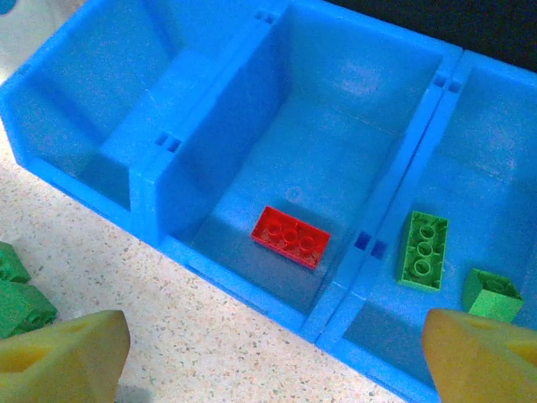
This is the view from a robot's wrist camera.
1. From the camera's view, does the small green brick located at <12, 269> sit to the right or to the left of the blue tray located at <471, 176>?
left
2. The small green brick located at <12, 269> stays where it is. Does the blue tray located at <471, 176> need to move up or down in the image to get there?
down
